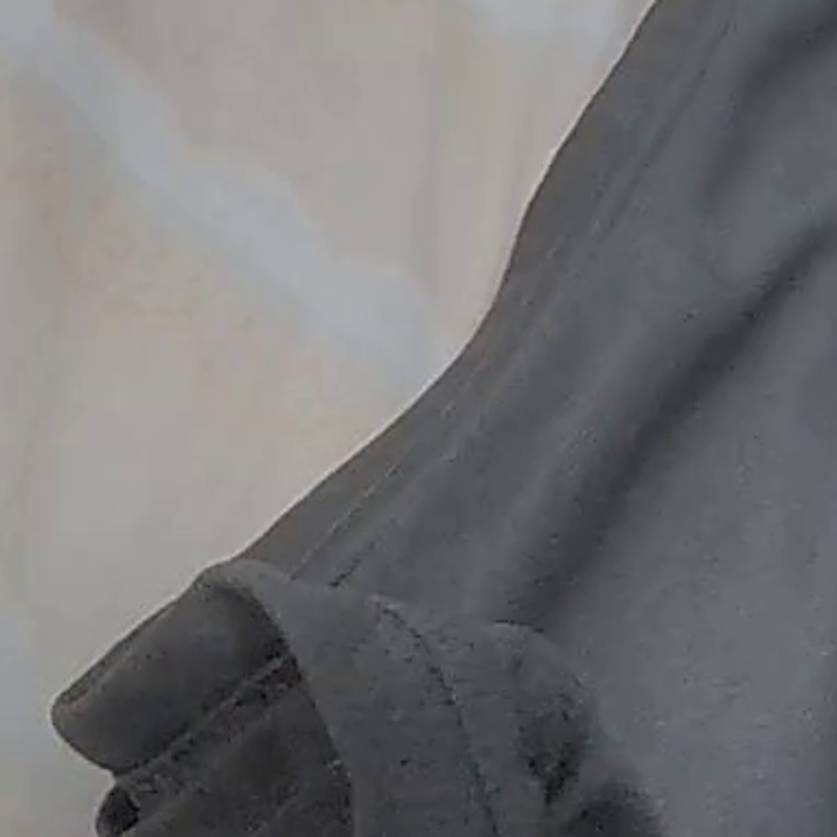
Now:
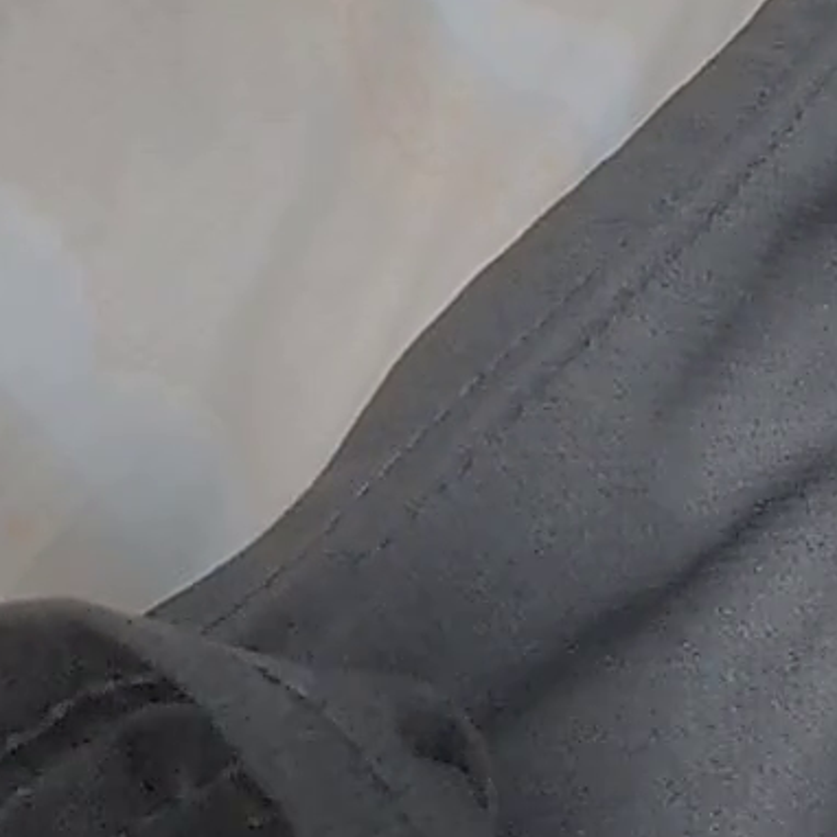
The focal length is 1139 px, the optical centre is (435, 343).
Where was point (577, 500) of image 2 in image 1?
[662, 282]
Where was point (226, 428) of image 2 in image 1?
[425, 282]
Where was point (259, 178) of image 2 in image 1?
[397, 122]
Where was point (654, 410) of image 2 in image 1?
[694, 219]
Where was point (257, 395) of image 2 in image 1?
[437, 259]
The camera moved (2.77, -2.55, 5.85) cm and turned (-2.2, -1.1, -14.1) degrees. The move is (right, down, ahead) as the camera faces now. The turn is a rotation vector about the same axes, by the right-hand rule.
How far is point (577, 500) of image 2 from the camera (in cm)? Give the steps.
Match in image 1: (662, 282)
Lens distortion: small
With the camera's turn undone = (662, 282) rotated by (2.2, 1.1, 14.1) degrees = (699, 298)
Disparity in y = 298 - 500 = -202 px
Pixels from centre = 298 - 343 = -45 px
Depth = (focal length * move down - pixels from centre * move ahead) / disparity = (1139 * (-2.55) - (-45) * 5.85) / (-202) = (-2904.45 - (-263.25)) / (-202) = -2641.2 / (-202) = 13.1 cm
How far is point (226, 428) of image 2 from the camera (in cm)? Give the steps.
Match in image 1: (425, 282)
Lens distortion: small
With the camera's turn undone = (425, 282) rotated by (2.2, 1.1, 14.1) degrees = (467, 241)
Disparity in x = 467 - 226 = 241 px
Pixels from centre = 467 - 435 = 32 px
Depth = (focal length * move right - pixels from centre * move ahead) / disparity = (1139 * 2.77 - 32 * 5.85) / 241 = (3155.03 - 187.2) / 241 = 2967.83 / 241 = 12.3 cm
